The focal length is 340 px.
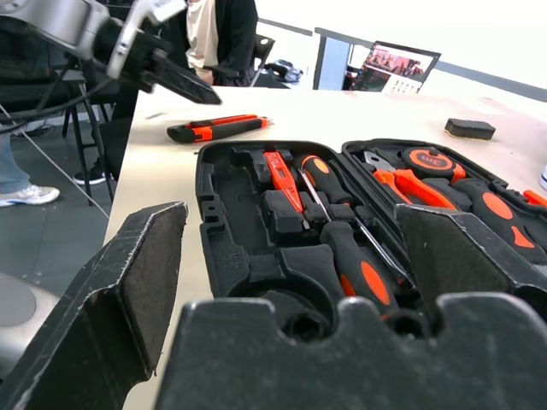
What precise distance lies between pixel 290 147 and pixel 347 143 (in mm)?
68

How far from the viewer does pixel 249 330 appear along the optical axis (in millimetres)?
47

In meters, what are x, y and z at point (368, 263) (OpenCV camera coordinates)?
(0.064, 0.039, 0.217)

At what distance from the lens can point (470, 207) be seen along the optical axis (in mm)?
294

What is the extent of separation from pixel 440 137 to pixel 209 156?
393 millimetres

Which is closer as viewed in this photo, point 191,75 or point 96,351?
point 96,351

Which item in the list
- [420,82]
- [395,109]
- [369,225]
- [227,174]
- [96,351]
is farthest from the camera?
[420,82]

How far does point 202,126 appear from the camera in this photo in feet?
1.332

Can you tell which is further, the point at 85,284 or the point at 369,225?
the point at 369,225

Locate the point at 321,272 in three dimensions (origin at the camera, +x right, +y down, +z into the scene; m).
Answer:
(0.032, 0.044, 0.210)

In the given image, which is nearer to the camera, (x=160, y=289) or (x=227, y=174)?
(x=160, y=289)

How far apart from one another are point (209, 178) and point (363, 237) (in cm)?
13.4

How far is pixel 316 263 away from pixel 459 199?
0.167 m

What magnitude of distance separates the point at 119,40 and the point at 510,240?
0.380m

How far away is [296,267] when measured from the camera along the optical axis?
0.696 feet

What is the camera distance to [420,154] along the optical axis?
0.371 metres

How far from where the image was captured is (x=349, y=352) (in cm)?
4.4

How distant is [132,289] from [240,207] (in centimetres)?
22.3

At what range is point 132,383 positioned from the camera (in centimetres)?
6.5

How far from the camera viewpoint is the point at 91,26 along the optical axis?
1.022 feet

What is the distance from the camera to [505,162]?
0.466 metres

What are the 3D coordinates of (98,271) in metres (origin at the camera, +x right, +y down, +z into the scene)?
(-0.031, 0.013, 0.061)

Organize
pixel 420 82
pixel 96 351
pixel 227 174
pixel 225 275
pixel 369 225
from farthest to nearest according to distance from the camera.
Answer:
1. pixel 420 82
2. pixel 227 174
3. pixel 369 225
4. pixel 225 275
5. pixel 96 351
